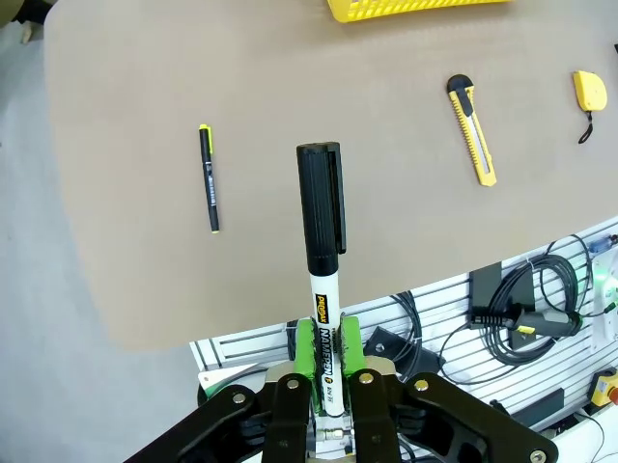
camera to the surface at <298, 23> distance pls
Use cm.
about 38.5 cm
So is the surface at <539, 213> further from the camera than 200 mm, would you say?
yep
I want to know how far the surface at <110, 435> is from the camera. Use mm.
about 1540 mm
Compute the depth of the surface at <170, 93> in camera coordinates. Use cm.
about 40.2 cm
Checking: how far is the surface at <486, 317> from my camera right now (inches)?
about 21.5 in
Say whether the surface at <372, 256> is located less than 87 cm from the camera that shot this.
yep
